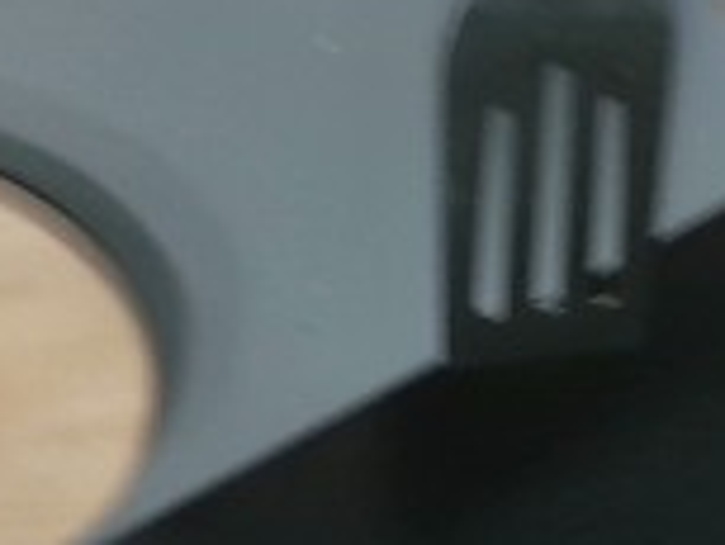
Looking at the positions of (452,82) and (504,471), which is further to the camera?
(504,471)

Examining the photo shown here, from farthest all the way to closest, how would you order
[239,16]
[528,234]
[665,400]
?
[665,400] → [528,234] → [239,16]

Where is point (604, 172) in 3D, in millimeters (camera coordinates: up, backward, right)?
(18, -269, 45)

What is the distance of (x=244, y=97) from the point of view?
0.253 m

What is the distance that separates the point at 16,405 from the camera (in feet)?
0.870

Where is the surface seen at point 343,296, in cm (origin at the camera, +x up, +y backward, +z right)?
(-0.5, -28.0, -0.4)

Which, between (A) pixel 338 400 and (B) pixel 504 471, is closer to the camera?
(A) pixel 338 400

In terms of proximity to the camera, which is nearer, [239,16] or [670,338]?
[239,16]

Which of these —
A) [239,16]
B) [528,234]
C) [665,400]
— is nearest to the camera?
[239,16]

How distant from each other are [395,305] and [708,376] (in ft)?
0.685

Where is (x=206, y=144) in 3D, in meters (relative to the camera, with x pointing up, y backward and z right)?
(0.023, -0.258, -0.027)

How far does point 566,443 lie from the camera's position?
47.4 centimetres

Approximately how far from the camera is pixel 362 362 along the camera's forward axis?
29.1cm

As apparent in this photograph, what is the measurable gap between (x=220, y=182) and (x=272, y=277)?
23 mm

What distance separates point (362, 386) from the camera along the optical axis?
0.295 metres

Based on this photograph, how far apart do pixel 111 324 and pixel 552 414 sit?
25.6 centimetres

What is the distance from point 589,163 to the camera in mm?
265

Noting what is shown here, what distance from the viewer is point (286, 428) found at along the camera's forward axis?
299mm

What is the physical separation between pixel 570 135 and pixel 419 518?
0.821 ft

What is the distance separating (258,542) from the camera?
0.531 meters

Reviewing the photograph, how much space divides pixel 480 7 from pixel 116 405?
96 mm

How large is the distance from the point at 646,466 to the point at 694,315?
6.3cm

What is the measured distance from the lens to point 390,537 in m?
0.490
